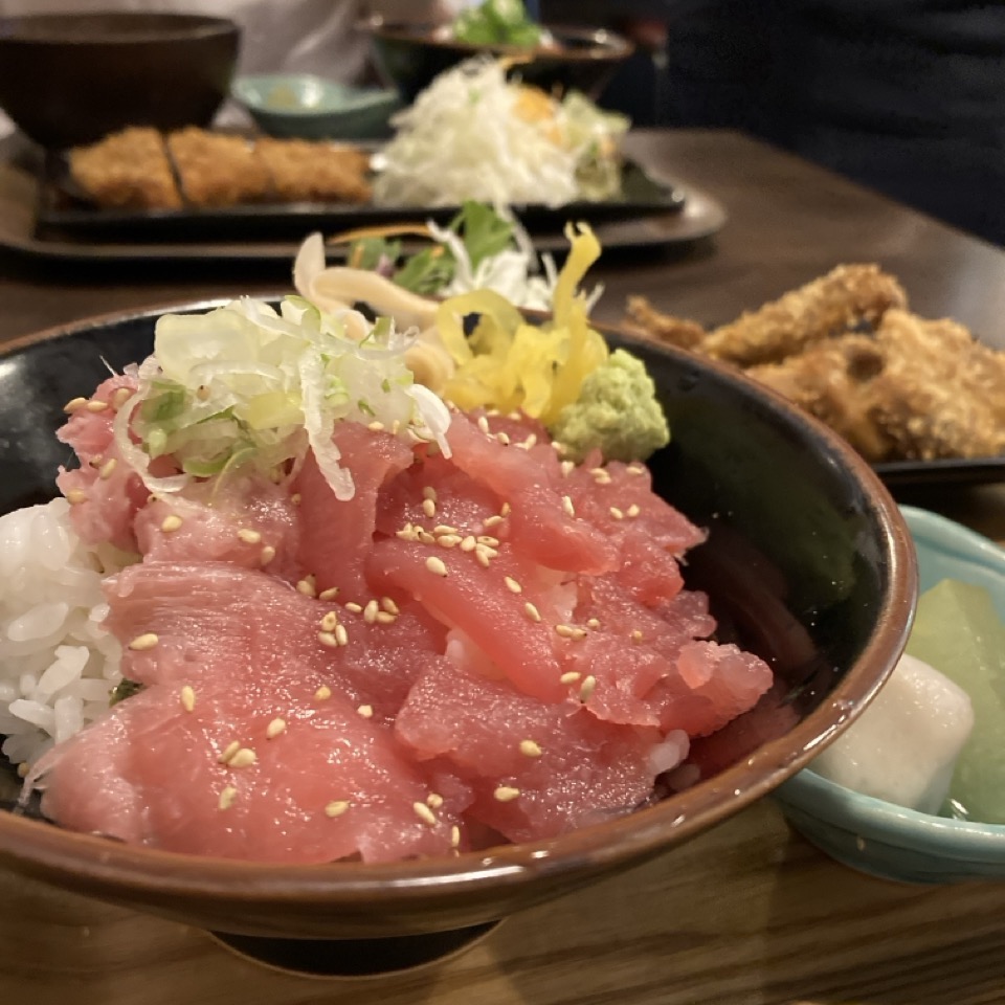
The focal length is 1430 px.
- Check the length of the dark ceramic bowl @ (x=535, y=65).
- 0.134 m.
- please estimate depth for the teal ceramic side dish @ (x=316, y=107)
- 0.771 m.
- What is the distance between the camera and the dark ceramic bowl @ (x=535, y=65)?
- 0.754 m.
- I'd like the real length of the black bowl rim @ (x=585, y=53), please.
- 0.154 m.
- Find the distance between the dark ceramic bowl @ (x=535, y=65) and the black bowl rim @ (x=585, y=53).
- 0.028 m.
